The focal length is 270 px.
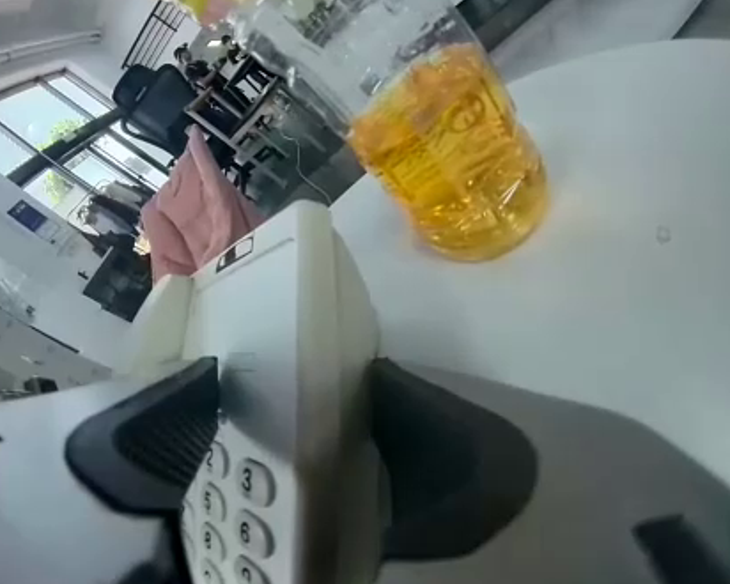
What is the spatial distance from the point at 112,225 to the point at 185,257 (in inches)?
113.96

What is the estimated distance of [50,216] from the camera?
1730mm

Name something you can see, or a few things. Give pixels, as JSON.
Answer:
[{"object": "keypad", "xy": [247, 542]}]

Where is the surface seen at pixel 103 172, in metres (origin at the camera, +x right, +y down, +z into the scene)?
(-4.293, -1.852, 2.761)

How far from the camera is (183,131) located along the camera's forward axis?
1.167 metres

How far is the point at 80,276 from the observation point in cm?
190.2

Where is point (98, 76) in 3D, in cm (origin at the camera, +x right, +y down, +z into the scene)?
(-530.1, -432.2, 252.1)

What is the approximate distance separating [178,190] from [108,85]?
6.040 m

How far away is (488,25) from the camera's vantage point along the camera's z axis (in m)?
0.811

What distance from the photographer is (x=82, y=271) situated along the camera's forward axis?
1.939 metres

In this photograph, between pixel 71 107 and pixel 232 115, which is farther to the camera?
pixel 71 107

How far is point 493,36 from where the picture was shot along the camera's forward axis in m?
0.836

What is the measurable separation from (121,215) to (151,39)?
15.932 feet

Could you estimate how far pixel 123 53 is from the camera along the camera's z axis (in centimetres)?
288.9

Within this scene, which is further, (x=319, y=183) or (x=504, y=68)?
(x=319, y=183)

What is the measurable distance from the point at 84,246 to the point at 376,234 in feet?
12.680

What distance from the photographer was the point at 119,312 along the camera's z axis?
2.100m

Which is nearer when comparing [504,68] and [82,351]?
[504,68]
